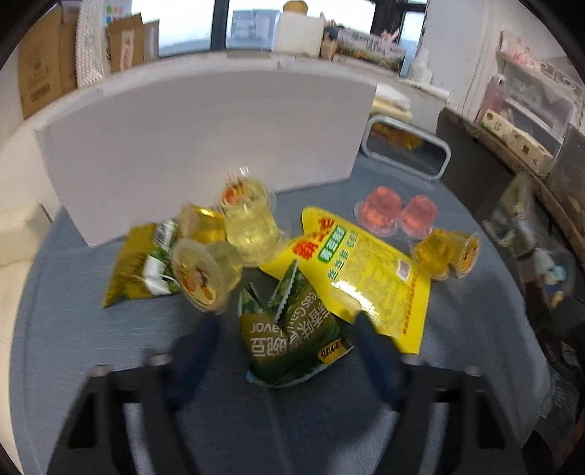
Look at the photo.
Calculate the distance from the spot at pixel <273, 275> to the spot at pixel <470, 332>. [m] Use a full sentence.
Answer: A string stretched from the spot at pixel <273, 275> to the spot at pixel <470, 332> would measure 0.174 m.
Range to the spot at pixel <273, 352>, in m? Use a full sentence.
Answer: From the lens, the spot at pixel <273, 352> is about 0.092 m away.
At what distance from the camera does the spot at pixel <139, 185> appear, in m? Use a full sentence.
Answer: Looking through the camera, the spot at pixel <139, 185> is about 0.139 m away.
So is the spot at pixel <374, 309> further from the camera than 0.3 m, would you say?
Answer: No
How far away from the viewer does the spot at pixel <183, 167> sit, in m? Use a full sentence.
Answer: The distance from the camera to the spot at pixel <183, 167> is 0.150 m.
